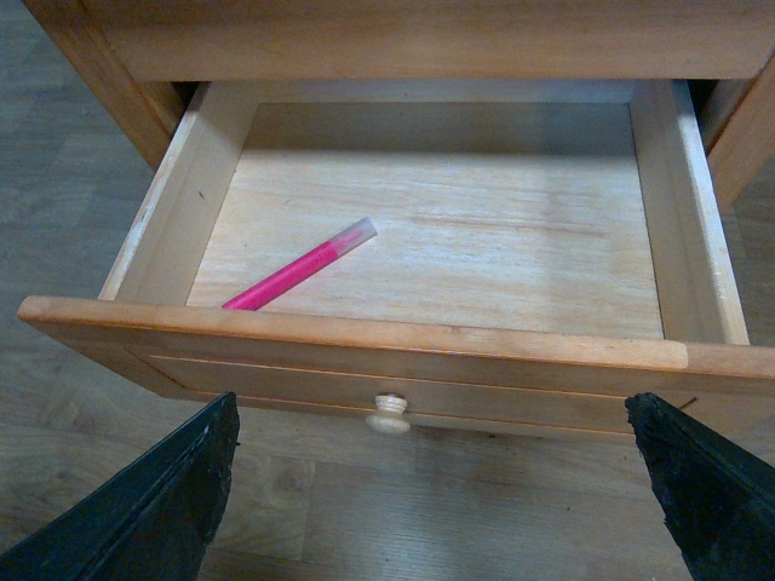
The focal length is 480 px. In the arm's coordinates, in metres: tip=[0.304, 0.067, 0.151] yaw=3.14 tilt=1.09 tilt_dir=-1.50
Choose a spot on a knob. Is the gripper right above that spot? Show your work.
Knob: pixel (389, 420)
Spot straight below the gripper: (453, 560)
Gap right in the image: about -0.026 m
Gap up in the image: about 0.046 m
Image right, in the arm's axes = (cos(yaw), sin(yaw)) = (cos(3.14), sin(3.14)) = (-1.000, 0.002)
Image up, in the arm's axes = (-sin(yaw), cos(yaw)) = (-0.002, -1.000)
Move = gap right * image right + gap up * image up = -0.026 * (-1.000, 0.002) + 0.046 * (-0.002, -1.000) = (0.026, -0.046) m
Goal = tip + move = (0.304, 0.067) + (0.026, -0.046) = (0.330, 0.021) m
Distance to move = sqrt(0.026^2 + (-0.046)^2) = 0.053 m
Lined up (within 0.02 m)? 0.053 >= 0.02, so no
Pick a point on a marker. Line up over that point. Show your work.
Marker: pixel (279, 283)
Spot straight below the gripper: (453, 560)
Gap right in the image: about -0.108 m
Gap up in the image: about 0.154 m
Image right, in the arm's axes = (cos(yaw), sin(yaw)) = (cos(3.14), sin(3.14)) = (-1.000, 0.002)
Image up, in the arm's axes = (-sin(yaw), cos(yaw)) = (-0.002, -1.000)
Move = gap right * image right + gap up * image up = -0.108 * (-1.000, 0.002) + 0.154 * (-0.002, -1.000) = (0.108, -0.154) m
Goal = tip + move = (0.304, 0.067) + (0.108, -0.154) = (0.412, -0.087) m
Distance to move = sqrt(0.108^2 + (-0.154)^2) = 0.188 m
Lined up to begin with (within 0.02 m)? 0.188 >= 0.02, so no
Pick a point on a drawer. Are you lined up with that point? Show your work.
Drawer: pixel (541, 279)
Spot straight below the gripper: (453, 560)
Gap right in the image: about 0.074 m
Gap up in the image: about 0.153 m
Image right, in the arm's axes = (cos(yaw), sin(yaw)) = (cos(3.14), sin(3.14)) = (-1.000, 0.002)
Image up, in the arm's axes = (-sin(yaw), cos(yaw)) = (-0.002, -1.000)
Move = gap right * image right + gap up * image up = 0.074 * (-1.000, 0.002) + 0.153 * (-0.002, -1.000) = (-0.074, -0.153) m
Goal = tip + move = (0.304, 0.067) + (-0.074, -0.153) = (0.230, -0.086) m
Distance to move = sqrt((-0.074)^2 + (-0.153)^2) = 0.170 m
Lined up (within 0.02 m)? 0.170 >= 0.02, so no
